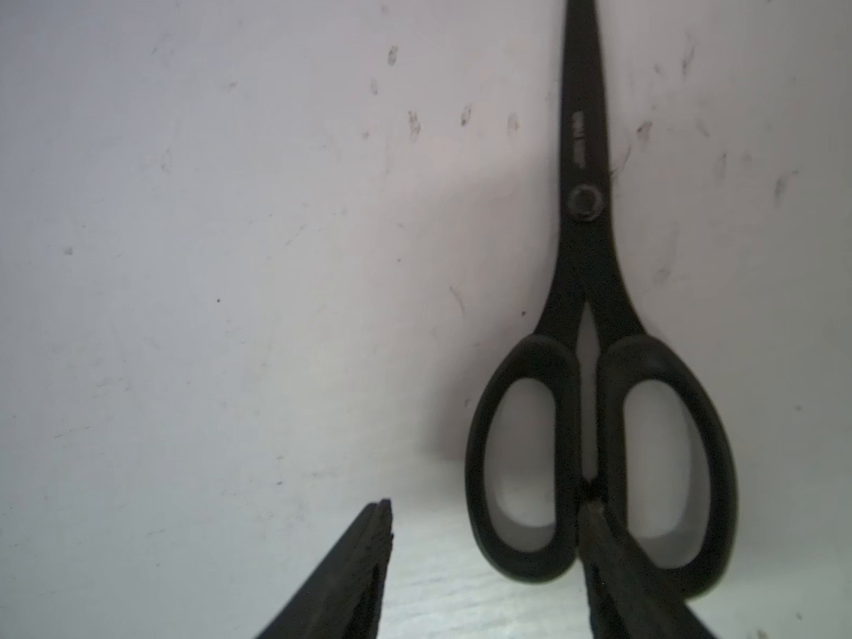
to reach the black-handled scissors do the jaws go right? yes
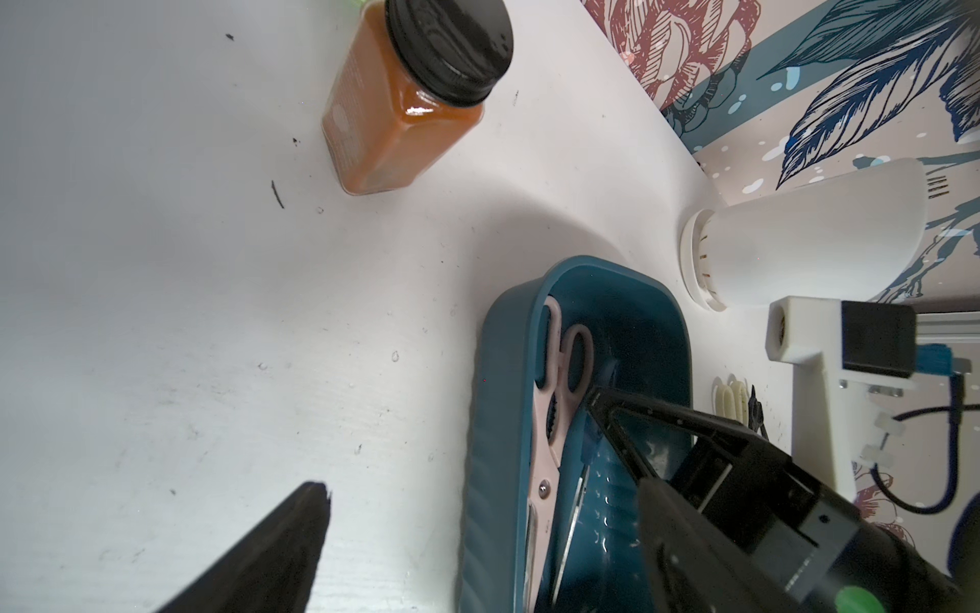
to reach the orange spice jar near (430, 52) do the jaws go right? no
